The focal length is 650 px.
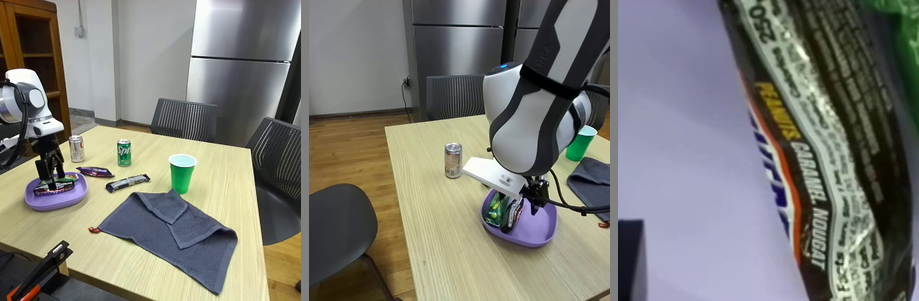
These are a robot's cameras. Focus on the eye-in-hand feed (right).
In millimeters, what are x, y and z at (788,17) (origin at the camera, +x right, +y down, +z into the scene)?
(4, -28, 140)

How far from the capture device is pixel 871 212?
0.165 meters

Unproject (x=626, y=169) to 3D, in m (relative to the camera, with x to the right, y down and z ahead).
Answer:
(-0.044, 0.006, 0.199)

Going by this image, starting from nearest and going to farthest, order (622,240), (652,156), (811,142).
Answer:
(622,240) → (811,142) → (652,156)

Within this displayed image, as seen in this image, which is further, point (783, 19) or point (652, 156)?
point (652, 156)

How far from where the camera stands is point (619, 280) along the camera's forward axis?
12.3 cm

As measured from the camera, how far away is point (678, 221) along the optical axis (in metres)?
0.207

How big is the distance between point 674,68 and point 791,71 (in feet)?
0.158

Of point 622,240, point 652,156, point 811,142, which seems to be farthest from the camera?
point 652,156

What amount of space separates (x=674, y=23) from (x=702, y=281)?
9.0 cm

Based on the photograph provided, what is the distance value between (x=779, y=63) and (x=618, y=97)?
0.062 m

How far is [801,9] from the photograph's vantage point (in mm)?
141

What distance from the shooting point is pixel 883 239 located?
0.560ft

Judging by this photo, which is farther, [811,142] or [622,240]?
[811,142]

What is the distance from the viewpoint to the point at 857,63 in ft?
0.492

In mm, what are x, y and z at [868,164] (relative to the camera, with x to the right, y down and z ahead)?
(23, 3, 158)

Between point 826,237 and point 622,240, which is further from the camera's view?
point 826,237

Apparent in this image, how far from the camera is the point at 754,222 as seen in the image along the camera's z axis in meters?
0.207

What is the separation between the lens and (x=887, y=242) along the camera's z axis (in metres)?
0.171

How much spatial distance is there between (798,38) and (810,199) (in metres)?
0.046

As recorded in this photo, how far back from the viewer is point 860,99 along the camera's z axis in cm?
15.1

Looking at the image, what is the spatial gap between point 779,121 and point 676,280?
84 millimetres
